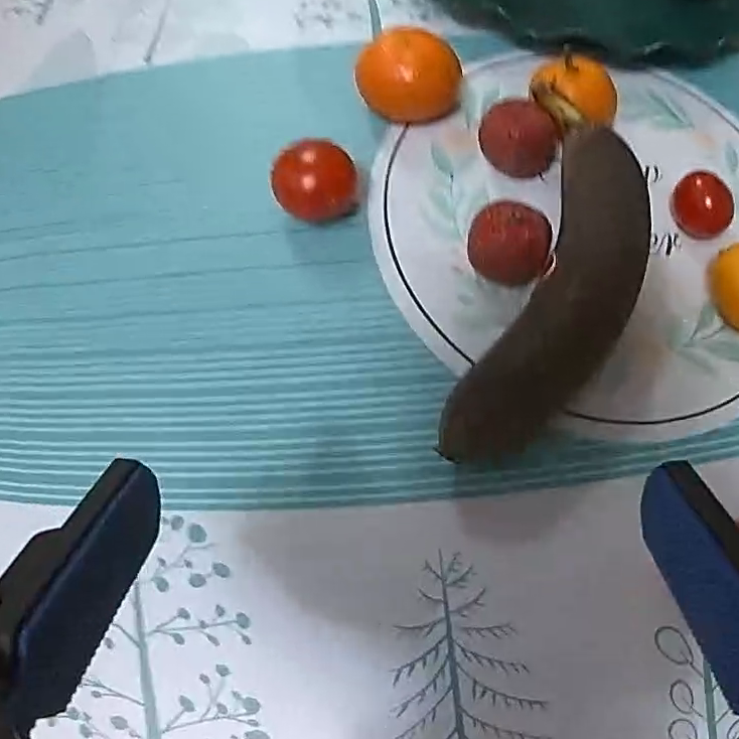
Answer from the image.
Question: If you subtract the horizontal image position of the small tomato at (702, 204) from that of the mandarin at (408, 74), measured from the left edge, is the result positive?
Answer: no

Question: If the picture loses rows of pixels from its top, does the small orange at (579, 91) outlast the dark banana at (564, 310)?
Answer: no

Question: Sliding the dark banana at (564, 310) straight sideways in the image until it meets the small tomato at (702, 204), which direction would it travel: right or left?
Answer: right

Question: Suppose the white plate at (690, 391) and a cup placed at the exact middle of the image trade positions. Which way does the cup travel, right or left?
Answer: right

